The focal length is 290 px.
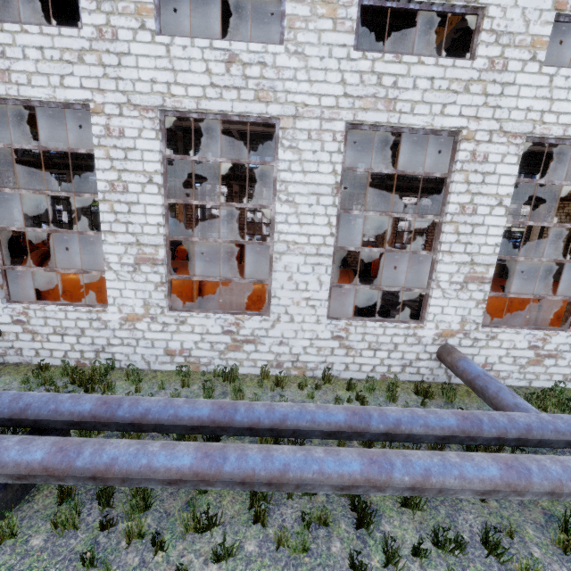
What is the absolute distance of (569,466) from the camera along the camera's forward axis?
13.9 ft

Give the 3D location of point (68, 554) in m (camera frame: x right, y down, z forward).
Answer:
(-2.95, 3.66, 3.88)

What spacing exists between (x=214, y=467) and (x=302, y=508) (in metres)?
1.86

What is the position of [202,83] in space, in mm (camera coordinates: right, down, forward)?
(-1932, -4731, 6684)

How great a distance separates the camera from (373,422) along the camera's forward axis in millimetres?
5039

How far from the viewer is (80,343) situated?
819 cm

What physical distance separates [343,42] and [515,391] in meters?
9.85

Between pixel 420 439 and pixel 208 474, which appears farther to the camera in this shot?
pixel 420 439

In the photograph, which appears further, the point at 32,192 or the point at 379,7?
the point at 32,192

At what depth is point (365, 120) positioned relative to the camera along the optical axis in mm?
6930

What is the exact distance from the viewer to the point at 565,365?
862cm

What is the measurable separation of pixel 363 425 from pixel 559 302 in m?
11.5

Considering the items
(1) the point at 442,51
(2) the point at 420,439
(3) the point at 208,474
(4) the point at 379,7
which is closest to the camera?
(3) the point at 208,474

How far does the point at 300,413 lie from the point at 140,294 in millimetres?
5487

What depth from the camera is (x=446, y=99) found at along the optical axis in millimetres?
6848

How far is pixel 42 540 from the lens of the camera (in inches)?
159

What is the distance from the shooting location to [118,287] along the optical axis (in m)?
7.82

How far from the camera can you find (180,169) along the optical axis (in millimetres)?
23359

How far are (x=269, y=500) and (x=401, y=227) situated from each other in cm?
7293

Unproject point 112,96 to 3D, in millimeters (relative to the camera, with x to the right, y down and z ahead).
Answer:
(-4063, -4441, 6719)

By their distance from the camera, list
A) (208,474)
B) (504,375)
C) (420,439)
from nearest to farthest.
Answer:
1. (208,474)
2. (420,439)
3. (504,375)

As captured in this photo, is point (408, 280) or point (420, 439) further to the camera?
point (408, 280)

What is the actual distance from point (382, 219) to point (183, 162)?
17.7 metres
